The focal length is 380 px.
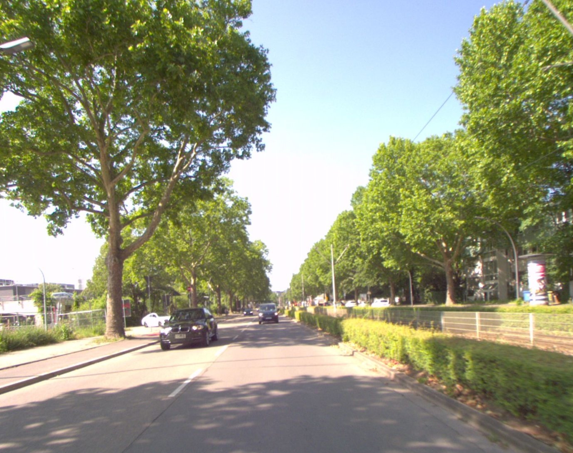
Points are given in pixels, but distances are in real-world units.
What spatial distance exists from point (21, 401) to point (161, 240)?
31.6m

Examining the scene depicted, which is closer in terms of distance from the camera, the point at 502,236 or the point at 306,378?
the point at 306,378

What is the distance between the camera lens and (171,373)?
9.59 meters

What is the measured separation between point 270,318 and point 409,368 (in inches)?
1034

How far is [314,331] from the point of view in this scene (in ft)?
68.8

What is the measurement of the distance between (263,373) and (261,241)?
2507 inches

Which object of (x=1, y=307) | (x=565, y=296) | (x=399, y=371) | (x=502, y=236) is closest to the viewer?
(x=399, y=371)

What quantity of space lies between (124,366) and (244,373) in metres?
5.06

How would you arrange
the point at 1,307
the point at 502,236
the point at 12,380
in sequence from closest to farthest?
the point at 12,380 → the point at 1,307 → the point at 502,236

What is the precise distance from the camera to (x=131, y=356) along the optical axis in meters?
14.3

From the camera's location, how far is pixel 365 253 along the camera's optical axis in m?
61.6

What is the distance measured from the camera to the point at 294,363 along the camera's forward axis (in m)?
10.6

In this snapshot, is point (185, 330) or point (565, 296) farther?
point (565, 296)

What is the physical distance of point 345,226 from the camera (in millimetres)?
64259

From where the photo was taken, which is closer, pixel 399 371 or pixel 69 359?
pixel 399 371

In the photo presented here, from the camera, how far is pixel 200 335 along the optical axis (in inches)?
584

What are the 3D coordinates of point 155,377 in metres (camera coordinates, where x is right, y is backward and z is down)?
(-3.42, -9.19, 3.87)

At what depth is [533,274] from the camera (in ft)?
105

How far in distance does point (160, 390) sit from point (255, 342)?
10.5 meters

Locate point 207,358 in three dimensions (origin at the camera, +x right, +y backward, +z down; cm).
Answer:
(-263, -1203, 436)

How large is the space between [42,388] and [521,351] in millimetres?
12866

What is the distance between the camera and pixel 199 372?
935 centimetres

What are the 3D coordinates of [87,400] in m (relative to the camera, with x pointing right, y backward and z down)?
(-4.01, -6.91, 3.43)
